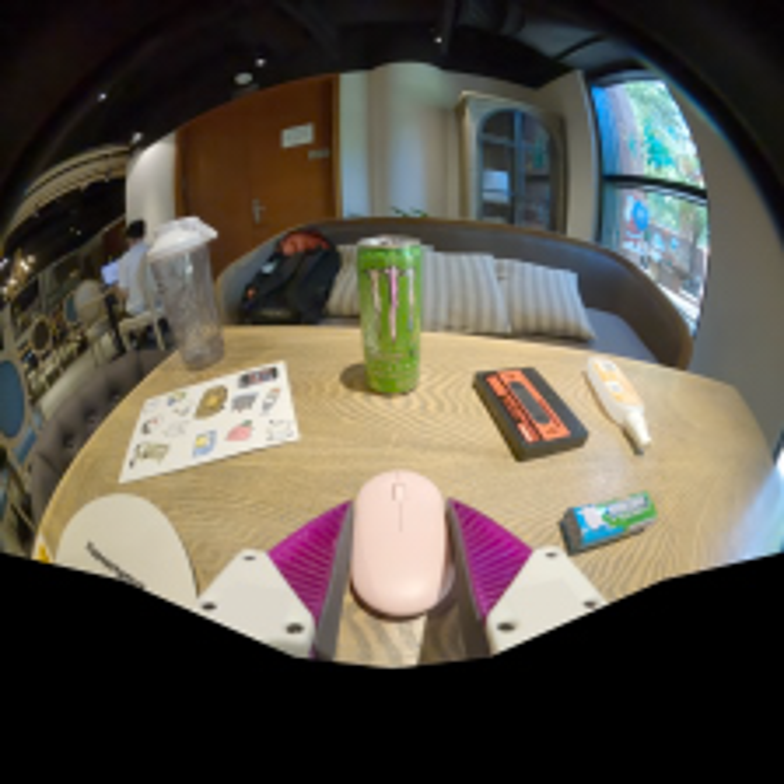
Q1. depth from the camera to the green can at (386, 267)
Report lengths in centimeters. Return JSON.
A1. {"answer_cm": 23.8}

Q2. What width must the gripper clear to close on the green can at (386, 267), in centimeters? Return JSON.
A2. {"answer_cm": 5.0}

